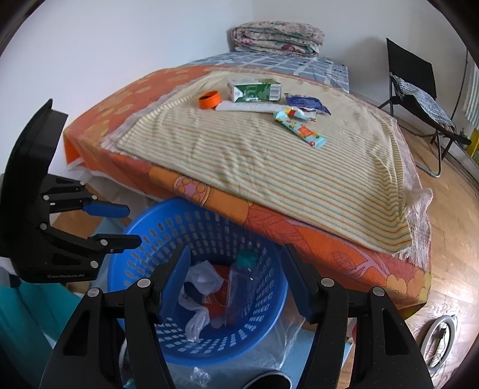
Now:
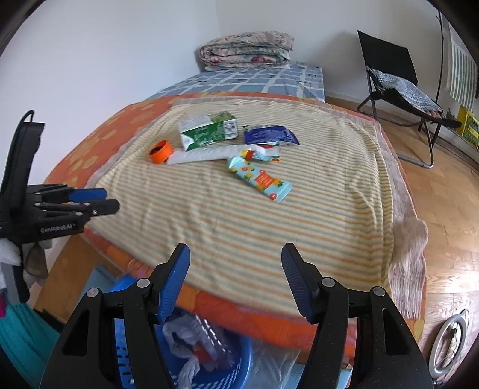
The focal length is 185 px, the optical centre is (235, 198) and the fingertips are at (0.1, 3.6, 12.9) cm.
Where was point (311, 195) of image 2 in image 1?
[341, 150]
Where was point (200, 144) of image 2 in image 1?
[247, 99]
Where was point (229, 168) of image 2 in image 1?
[275, 118]
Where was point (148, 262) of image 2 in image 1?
[199, 178]
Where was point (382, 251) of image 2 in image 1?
[397, 198]
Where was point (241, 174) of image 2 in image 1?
[286, 124]
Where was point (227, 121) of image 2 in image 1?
[274, 85]
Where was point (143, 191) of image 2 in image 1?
[193, 126]
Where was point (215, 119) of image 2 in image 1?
[263, 81]
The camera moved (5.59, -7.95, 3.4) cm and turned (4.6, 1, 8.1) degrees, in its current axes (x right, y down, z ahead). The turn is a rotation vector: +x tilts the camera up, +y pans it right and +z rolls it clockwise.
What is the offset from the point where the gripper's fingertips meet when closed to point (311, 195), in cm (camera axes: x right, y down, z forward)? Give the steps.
Same point in image 1: (341, 150)
Lens distortion: too large to triangulate
Depth ≈ 24.0 cm
Right of the camera ≈ 10.5 cm
Down from the camera ≈ -0.4 cm
From the fingertips = (right, down, depth) − fingertips = (10.5, -0.4, 24.0) − (0.1, 3.6, 12.9) = (10.4, -4.0, 11.1) cm
Between the fingers? no
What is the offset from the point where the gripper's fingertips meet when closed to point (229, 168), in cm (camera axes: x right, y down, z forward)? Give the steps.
Same point in image 1: (275, 118)
Lens distortion: too large to triangulate
Depth ≈ 27.4 cm
Right of the camera = (x − centre x) × depth / focal length = (229 − 235) × 27.4 / 185 = -0.9 cm
Down from the camera = (y − centre y) × depth / focal length = (168 − 198) × 27.4 / 185 = -4.4 cm
From the fingertips = (right, down, depth) − fingertips = (-0.9, -4.4, 27.4) − (0.1, 3.6, 12.9) = (-1.0, -8.0, 14.5) cm
Between the fingers? no
